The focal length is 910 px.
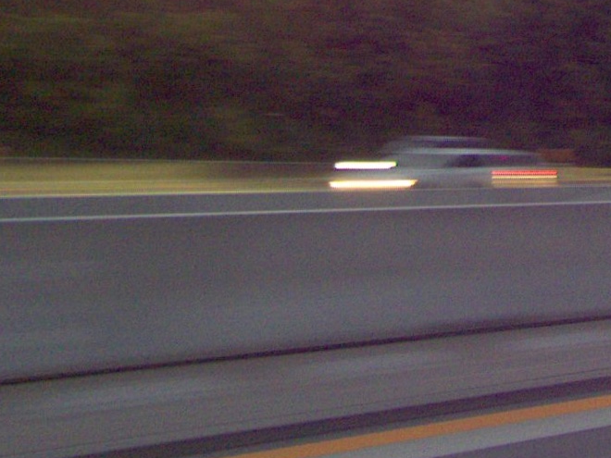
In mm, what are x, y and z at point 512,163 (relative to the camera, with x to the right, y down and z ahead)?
(5336, -1589, 23435)

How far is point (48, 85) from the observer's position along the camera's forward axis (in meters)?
33.7

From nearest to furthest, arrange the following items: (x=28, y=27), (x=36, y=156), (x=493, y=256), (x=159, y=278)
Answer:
(x=159, y=278) → (x=493, y=256) → (x=36, y=156) → (x=28, y=27)

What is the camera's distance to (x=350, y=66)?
122ft

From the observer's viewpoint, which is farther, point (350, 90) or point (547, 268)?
point (350, 90)

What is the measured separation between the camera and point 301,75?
121 feet

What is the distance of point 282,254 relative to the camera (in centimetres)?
593

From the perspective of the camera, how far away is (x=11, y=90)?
3414 centimetres

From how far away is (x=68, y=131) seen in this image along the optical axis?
110ft

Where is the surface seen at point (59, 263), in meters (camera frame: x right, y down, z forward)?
(-1.31, 0.16, 5.60)

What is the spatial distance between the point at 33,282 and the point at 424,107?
111ft

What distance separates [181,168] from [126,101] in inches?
179

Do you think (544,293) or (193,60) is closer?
(544,293)

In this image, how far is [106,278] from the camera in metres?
5.67

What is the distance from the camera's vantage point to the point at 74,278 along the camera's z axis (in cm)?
560

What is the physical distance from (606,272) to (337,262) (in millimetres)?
2107

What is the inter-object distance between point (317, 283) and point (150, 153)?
2843 centimetres

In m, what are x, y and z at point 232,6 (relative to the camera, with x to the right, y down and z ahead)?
(-3.33, -10.13, 44.32)

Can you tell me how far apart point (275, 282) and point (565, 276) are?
6.92 feet

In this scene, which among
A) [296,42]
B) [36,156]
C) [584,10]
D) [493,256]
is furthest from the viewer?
[584,10]

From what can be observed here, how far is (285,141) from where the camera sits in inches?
1405

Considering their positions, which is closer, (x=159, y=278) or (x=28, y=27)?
(x=159, y=278)

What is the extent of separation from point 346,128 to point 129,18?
29.2 ft
